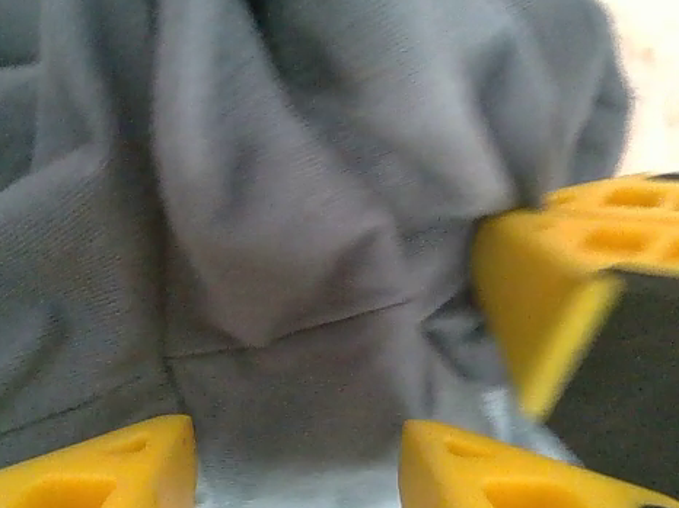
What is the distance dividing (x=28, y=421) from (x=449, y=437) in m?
0.075

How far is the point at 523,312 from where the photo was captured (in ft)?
0.364

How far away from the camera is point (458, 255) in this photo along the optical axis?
130 millimetres

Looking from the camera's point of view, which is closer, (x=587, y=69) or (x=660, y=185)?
(x=660, y=185)

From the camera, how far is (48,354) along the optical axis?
0.329 feet

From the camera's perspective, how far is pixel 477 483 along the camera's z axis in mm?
72

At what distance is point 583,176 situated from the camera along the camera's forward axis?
0.707 feet

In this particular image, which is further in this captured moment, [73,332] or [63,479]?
[73,332]

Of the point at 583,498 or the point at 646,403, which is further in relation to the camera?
the point at 646,403

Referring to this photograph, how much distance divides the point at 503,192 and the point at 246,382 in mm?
64

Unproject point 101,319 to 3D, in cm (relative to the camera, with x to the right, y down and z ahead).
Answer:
(-4.4, 1.2, 10.2)

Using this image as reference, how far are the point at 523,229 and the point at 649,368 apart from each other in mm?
33

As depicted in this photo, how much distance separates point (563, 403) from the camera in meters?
0.106

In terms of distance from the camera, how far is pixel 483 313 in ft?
0.453

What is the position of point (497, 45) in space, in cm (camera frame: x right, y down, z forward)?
(3.0, -4.0, 11.2)

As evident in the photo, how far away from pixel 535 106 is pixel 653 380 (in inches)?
2.17

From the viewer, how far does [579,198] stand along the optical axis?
0.124 meters

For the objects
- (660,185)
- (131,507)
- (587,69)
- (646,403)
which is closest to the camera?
(131,507)

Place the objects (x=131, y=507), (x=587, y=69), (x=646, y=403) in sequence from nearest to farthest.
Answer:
1. (x=131, y=507)
2. (x=646, y=403)
3. (x=587, y=69)

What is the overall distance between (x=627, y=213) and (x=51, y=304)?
109mm

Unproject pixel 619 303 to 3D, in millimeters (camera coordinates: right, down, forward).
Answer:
(43, 8, 92)

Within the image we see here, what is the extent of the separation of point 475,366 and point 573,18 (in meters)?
0.095

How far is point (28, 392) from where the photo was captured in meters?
0.100
